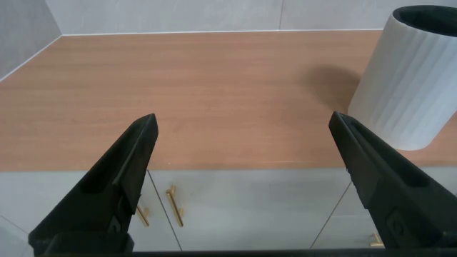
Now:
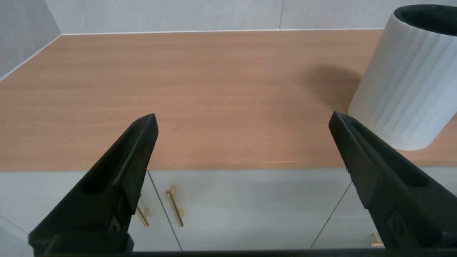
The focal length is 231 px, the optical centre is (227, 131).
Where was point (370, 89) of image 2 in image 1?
[370, 89]
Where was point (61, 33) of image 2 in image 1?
[61, 33]
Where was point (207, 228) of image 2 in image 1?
[207, 228]
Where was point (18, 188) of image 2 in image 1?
[19, 188]
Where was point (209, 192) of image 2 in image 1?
[209, 192]
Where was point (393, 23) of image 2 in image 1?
[392, 23]
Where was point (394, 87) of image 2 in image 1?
[393, 87]
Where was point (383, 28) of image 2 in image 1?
[382, 28]
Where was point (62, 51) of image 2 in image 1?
[62, 52]
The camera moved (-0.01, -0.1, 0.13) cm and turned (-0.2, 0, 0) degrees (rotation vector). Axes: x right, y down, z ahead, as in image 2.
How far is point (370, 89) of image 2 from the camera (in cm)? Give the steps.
Match in image 1: (370, 89)
Lens distortion: small
Corrected for the turn = (370, 89) rotated by (0.2, 0, 0) degrees = (370, 88)
Parallax in y = 88 - 89 = -1 px, too small to triangulate
Depth: about 36.4 cm
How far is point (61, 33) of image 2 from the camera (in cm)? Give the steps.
Match in image 1: (61, 33)
Lens distortion: small
Corrected for the turn = (61, 33) rotated by (0.2, 0, 0) degrees = (61, 32)
Parallax in y = 32 - 33 = -1 px, too small to triangulate
Depth: about 80.1 cm
